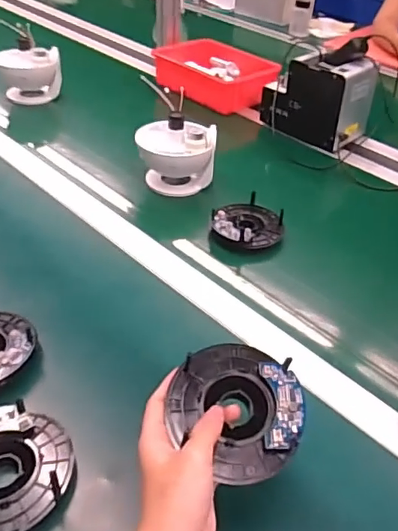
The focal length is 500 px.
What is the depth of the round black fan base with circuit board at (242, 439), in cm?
37.8
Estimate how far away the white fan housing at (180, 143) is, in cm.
78.5
